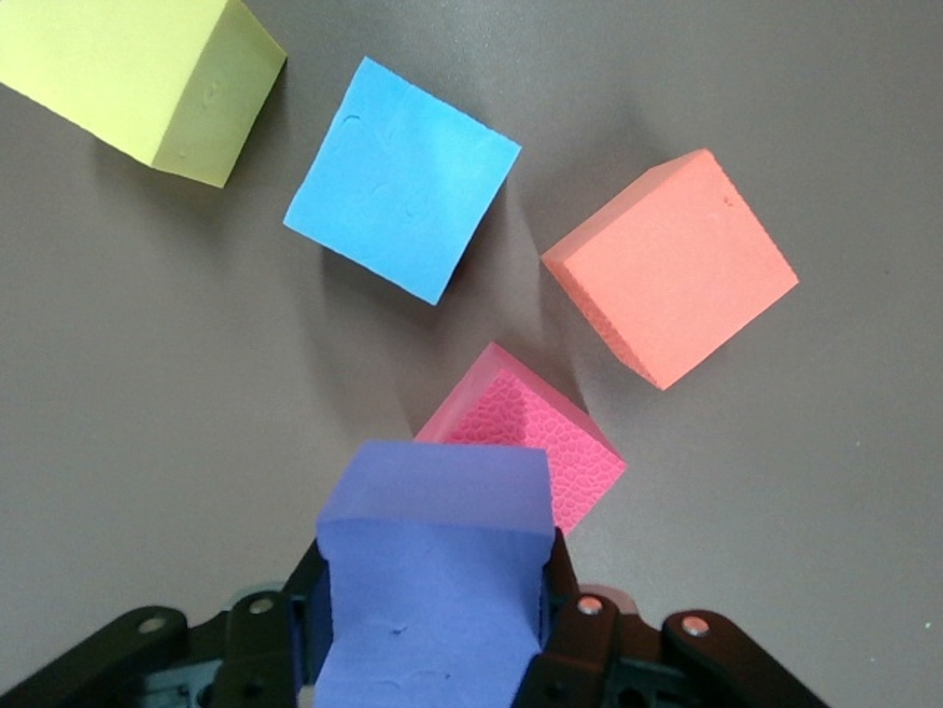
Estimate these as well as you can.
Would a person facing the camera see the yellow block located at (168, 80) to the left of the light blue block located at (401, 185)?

no

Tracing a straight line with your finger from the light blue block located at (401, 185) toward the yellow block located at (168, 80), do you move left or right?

left

